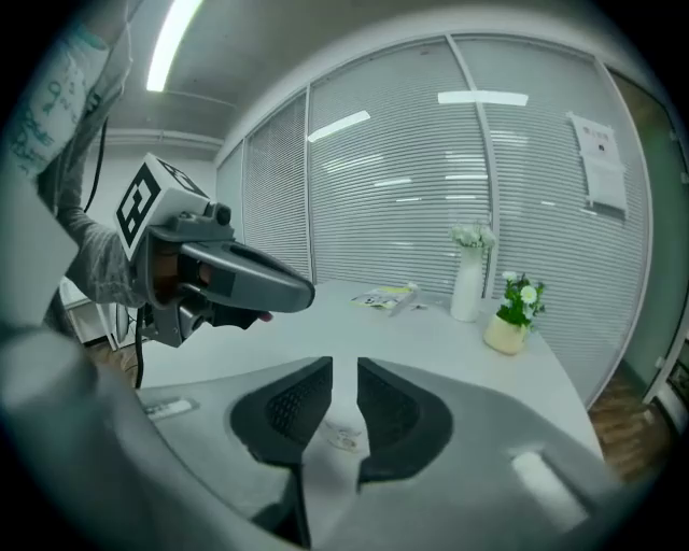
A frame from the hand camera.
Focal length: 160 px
range to pixel (465, 248) - 427 mm
range delta pixel (341, 138) minus pixel (360, 297) - 194 mm
est. distance pixel (465, 248) to pixel (367, 326) - 384 mm
far object pixel (383, 216) vs pixel (367, 326) - Pixel (383, 216)
farther from viewpoint pixel (357, 309) vs pixel (298, 286) - Pixel (357, 309)
distance from pixel (341, 138) to pixel (383, 216) - 627 mm
